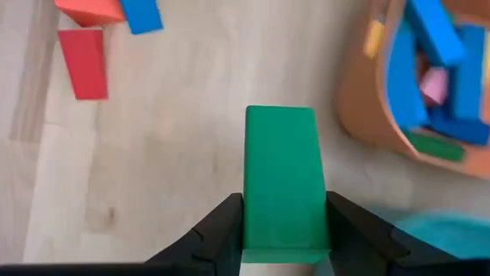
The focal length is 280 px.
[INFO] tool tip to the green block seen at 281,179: 1.2 centimetres.
